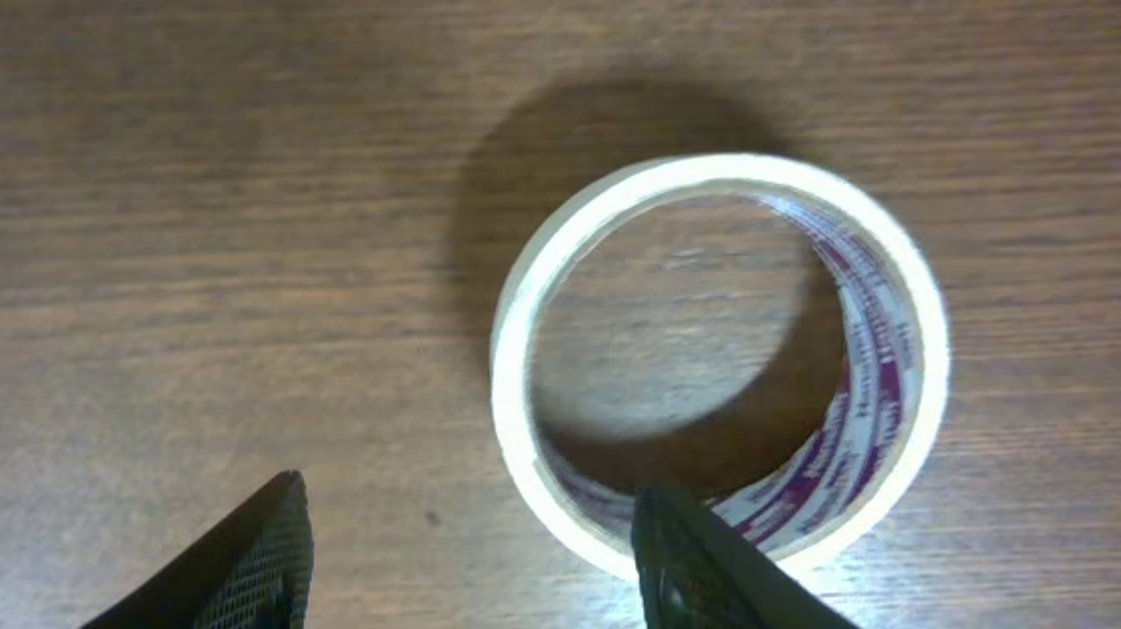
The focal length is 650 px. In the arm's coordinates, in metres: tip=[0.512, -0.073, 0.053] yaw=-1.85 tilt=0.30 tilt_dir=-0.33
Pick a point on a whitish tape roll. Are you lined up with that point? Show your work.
Whitish tape roll: at (804, 512)
Going straight down, the gripper lands at: (472, 382)
Error right in the image ≈ 0.074 m
Error up in the image ≈ -0.025 m
Image right, in the arm's axes = (cos(yaw), sin(yaw)) = (cos(-1.85), sin(-1.85)) = (-0.276, -0.961)
Image up, in the arm's axes = (-sin(yaw), cos(yaw)) = (0.961, -0.276)
Move = error right × image right + error up × image up = 0.074 × (-0.276, -0.961) + (-0.025) × (0.961, -0.276) = (-0.044, -0.064) m
New position = tip + move = (0.512, -0.073) + (-0.044, -0.064) = (0.468, -0.137) m
Distance to move = √((-0.044)² + (-0.064)²) = 0.078 m
Lined up (within 0.02 m)? 0.078 ≥ 0.02, so no
